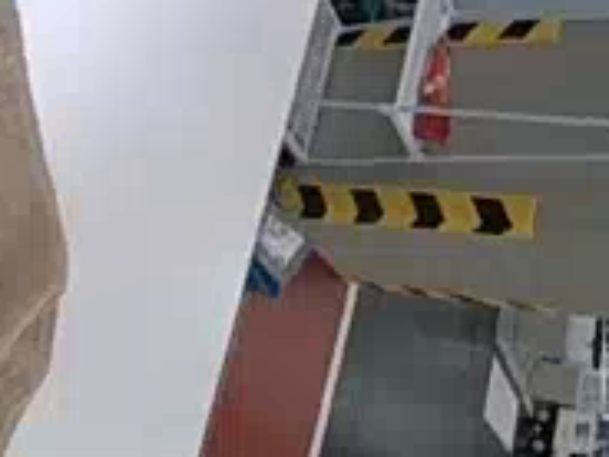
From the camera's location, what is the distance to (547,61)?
2326 mm

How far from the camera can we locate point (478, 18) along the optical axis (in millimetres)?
2493

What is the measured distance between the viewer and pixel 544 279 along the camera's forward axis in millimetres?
2510

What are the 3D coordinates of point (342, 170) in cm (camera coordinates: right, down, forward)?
(11.3, -19.0, 238.8)

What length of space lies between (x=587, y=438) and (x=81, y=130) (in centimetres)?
992.6

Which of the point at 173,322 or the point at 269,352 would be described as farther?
the point at 269,352

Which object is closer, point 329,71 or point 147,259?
point 147,259

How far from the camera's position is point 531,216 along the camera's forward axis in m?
2.15

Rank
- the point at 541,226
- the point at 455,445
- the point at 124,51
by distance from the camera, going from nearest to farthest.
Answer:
the point at 124,51, the point at 541,226, the point at 455,445

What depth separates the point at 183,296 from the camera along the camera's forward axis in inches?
20.54

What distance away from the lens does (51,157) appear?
395mm

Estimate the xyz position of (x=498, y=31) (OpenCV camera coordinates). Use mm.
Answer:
(609, -636, 2429)

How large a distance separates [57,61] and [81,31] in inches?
1.06

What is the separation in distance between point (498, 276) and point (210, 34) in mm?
2180

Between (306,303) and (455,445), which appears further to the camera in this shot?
(455,445)

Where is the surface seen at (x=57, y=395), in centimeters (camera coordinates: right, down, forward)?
(-14.7, 10.0, 41.1)

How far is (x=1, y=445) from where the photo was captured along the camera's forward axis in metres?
0.35

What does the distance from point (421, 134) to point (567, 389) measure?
6.93 meters

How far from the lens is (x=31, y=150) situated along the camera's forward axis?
34.5 cm

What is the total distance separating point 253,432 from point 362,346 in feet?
3.54

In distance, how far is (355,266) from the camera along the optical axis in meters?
2.84

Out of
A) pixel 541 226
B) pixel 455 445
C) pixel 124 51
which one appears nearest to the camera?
pixel 124 51

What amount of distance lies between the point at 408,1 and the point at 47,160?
239.5 centimetres
